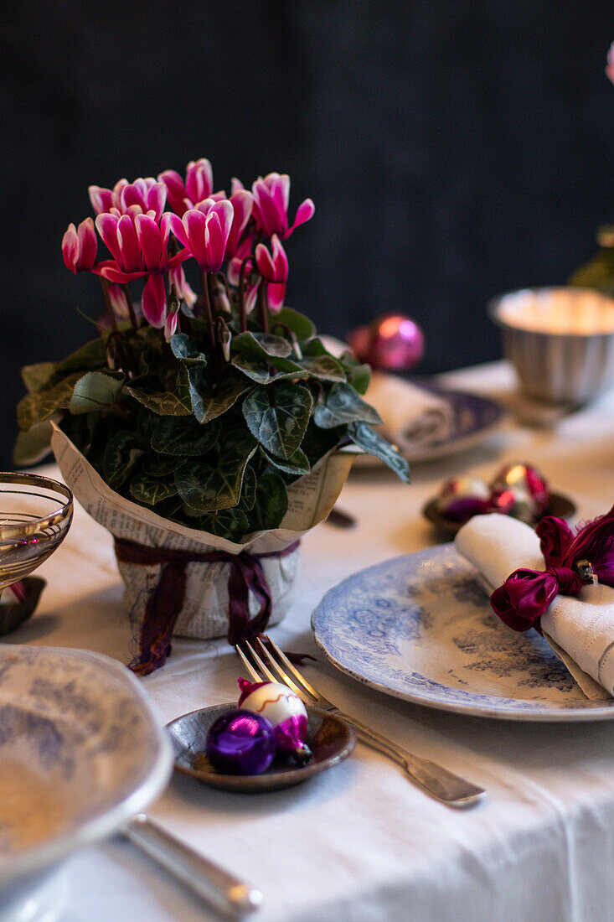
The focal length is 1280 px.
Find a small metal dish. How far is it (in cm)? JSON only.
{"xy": [280, 772], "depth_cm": 76.2}
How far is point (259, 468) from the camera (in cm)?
89.2
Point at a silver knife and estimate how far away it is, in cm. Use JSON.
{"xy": [193, 868], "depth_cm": 68.9}
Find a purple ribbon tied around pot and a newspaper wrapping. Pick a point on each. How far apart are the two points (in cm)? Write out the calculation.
Purple ribbon tied around pot: at (176, 595), depth ~ 90.3 cm
Newspaper wrapping: at (182, 537), depth ~ 87.8 cm
Difference in the image plane ~ 4.2 cm
Depth difference = 90.3 - 87.8 = 2.5 cm
Distance = sqrt(difference in the image plane**2 + depth difference**2) = sqrt(4.2**2 + 2.5**2) = 4.9 cm
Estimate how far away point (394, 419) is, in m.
1.353
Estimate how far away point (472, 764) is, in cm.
78.0
